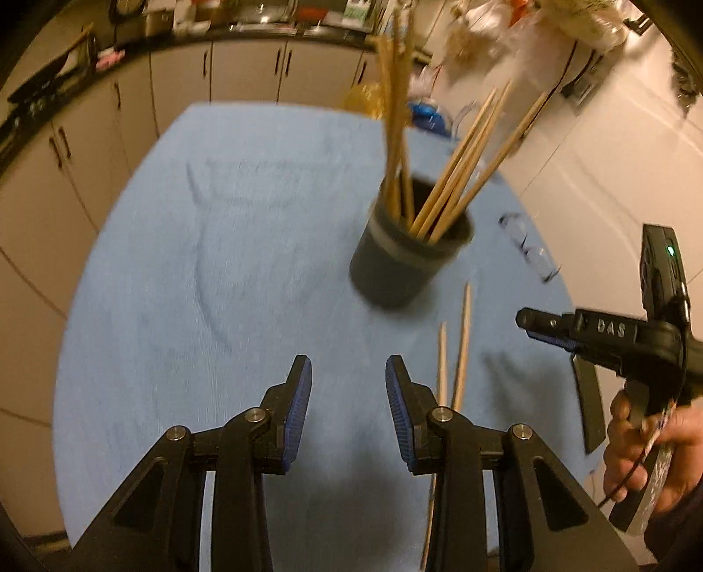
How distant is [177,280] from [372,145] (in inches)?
14.56

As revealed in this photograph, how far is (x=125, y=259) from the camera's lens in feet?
0.666

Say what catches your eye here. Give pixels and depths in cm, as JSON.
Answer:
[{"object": "dark round cup", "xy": [404, 264], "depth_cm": 19.8}, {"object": "blue cloth", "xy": [220, 264], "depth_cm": 23.2}]

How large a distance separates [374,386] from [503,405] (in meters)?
0.146

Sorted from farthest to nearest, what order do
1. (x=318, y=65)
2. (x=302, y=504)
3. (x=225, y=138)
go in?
(x=318, y=65)
(x=225, y=138)
(x=302, y=504)

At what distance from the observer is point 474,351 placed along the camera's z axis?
10.11 inches

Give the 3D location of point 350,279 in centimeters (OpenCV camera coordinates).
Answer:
(0.1, -1.3, 26.1)

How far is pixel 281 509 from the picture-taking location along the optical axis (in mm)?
144

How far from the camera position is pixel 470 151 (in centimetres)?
18.7

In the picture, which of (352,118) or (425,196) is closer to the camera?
(425,196)

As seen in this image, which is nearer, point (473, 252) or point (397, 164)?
point (397, 164)

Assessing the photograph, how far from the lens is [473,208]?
1.303 feet

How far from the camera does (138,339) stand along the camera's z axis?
0.175 metres

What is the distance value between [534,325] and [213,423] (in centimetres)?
25.8

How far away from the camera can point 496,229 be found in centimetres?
38.8

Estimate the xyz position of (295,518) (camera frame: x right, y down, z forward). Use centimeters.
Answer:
(-3.9, 16.3, 14.3)

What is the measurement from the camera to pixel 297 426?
81 millimetres

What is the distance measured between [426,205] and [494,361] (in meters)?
0.180
